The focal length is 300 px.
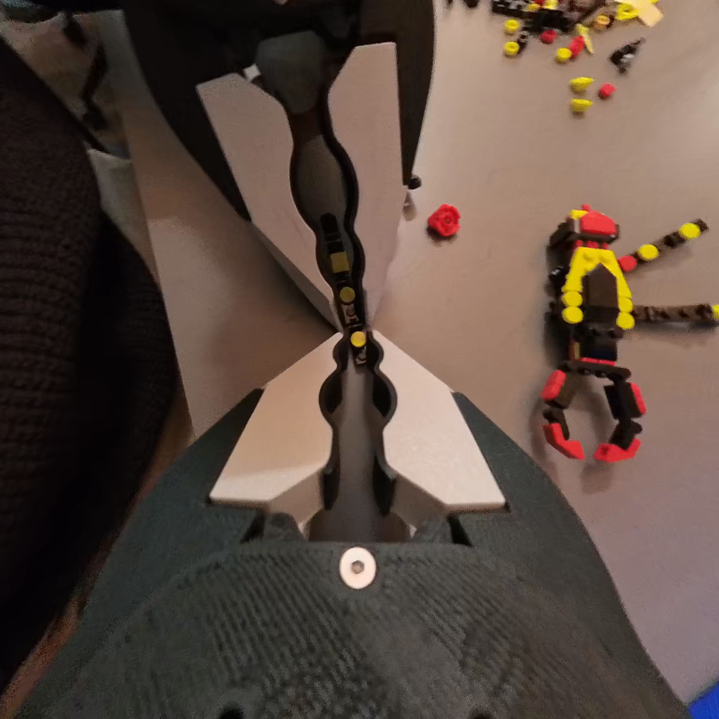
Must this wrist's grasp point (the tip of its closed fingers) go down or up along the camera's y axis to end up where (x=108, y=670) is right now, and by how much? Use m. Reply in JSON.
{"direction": "down", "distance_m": 0.055}

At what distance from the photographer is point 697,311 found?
0.502 feet

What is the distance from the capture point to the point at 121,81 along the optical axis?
0.189 metres

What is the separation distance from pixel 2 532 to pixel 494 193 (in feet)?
0.881

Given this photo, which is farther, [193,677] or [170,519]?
[170,519]

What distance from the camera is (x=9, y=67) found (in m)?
0.149

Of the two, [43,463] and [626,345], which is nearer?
[43,463]

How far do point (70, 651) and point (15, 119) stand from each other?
218 mm

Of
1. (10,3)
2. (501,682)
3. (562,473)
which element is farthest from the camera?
(10,3)

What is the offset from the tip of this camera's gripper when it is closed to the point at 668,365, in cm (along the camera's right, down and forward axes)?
(16.2, 1.7, 0.6)

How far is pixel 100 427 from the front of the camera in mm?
139

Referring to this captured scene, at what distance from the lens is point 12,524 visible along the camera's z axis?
0.107m

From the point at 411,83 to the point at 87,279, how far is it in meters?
0.157

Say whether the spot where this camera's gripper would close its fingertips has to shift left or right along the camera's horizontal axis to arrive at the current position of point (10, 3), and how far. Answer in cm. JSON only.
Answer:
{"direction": "left", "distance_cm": 120.0}

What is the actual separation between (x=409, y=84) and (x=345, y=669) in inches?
5.89

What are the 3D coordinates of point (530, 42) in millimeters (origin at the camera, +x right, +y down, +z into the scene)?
(116, -215, 205)

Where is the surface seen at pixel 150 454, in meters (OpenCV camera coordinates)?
(-0.116, 0.053, 0.168)

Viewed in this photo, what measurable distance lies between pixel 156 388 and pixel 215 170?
0.121 meters

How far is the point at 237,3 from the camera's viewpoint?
3.32 inches

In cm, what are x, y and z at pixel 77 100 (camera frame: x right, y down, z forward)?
(-97.7, -89.7, 104.6)

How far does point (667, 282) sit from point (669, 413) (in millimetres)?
74

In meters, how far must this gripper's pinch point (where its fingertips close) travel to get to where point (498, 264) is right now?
0.089

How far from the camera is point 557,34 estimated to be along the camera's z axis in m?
0.206

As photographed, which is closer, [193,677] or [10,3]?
[193,677]

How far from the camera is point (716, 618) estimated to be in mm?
133

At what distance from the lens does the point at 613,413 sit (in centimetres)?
14.1

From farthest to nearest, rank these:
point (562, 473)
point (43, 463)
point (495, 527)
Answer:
point (562, 473) → point (43, 463) → point (495, 527)
